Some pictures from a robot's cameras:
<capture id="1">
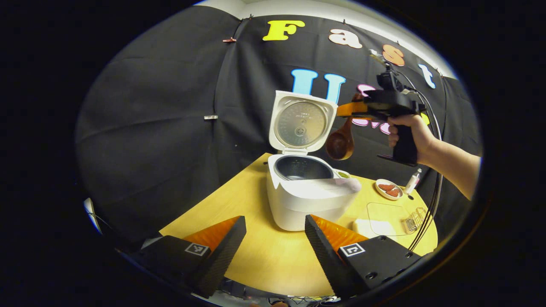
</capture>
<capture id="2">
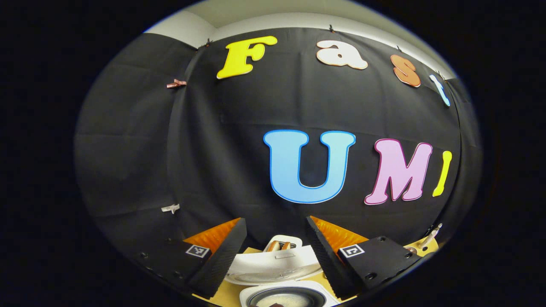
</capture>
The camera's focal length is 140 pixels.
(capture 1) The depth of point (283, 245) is 30 centimetres.
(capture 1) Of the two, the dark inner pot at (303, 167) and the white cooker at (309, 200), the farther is the dark inner pot.
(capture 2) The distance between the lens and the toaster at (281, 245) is 43 centimetres.
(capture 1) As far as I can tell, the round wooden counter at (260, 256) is 26 centimetres from the camera.
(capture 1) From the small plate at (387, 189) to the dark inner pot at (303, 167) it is 57 centimetres.
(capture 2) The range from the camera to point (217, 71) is 52 centimetres.
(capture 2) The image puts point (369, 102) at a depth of 40 centimetres.
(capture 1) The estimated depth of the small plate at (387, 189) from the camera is 57 centimetres.
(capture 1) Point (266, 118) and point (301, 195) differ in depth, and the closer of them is point (301, 195).
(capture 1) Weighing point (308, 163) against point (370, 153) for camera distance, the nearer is point (308, 163).
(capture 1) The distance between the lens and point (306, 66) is 65 centimetres.
